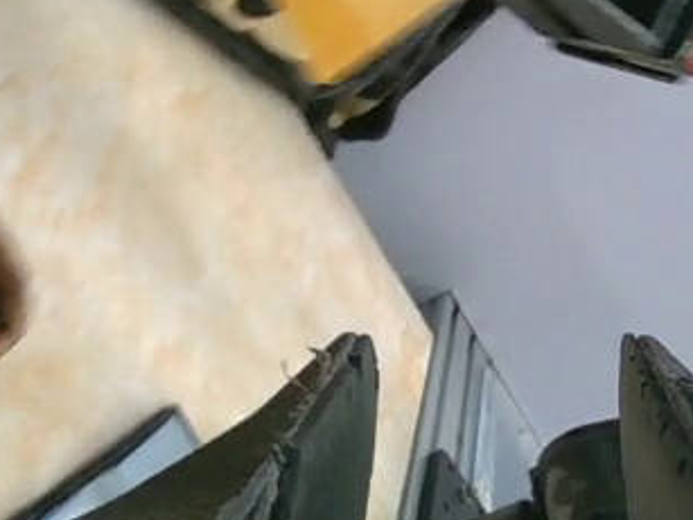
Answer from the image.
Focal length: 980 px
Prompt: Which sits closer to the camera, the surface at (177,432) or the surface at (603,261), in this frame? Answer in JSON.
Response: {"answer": "surface at (177,432)"}

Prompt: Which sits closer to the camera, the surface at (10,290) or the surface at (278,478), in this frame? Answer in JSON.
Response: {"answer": "surface at (278,478)"}

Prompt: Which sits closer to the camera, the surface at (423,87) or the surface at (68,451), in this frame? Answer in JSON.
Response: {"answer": "surface at (68,451)"}

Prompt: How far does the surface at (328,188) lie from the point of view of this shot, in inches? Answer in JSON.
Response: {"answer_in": 27.5}

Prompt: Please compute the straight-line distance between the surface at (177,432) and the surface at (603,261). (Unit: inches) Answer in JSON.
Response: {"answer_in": 19.5}

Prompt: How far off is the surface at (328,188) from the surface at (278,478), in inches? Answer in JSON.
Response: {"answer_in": 24.1}

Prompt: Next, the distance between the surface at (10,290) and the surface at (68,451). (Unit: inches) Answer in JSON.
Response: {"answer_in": 5.0}

